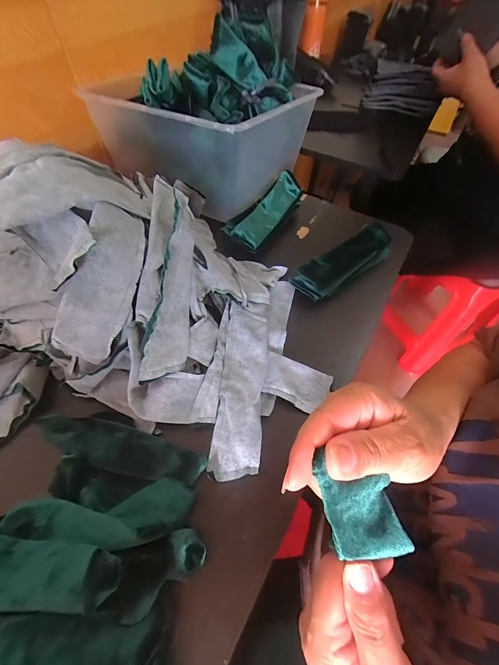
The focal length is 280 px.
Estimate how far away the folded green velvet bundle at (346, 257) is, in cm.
41.2
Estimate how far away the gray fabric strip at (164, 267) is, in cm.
31.3
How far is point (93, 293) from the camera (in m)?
0.25
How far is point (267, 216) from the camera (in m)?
0.45
